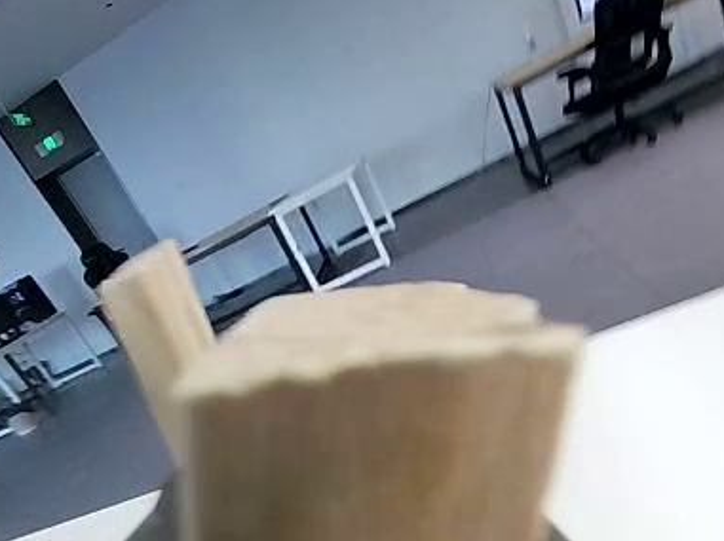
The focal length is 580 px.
What distance is point (312, 503) from the camera at? Round it. Say it as you would aloud.
=> Five centimetres
I'd like to know the distance between point (432, 428) and point (348, 369). Round it. Say it as you would aloud.
=> One centimetre
the camera and point (479, 464) less than 6 centimetres apart? True or false?
=> True
What depth does the camera see point (432, 428) at? Round it. Say it as you would aloud.
=> Five centimetres
Judging from the image, how far is point (312, 503) from point (367, 412)? Round it. Say it as you would aloud.
=> One centimetre
Give me the depth of point (367, 412). Round it. Say it as you would aloud.
=> Five centimetres
How far does the camera sit from point (348, 369)? Round it. Say it as you would aloud.
=> Five centimetres
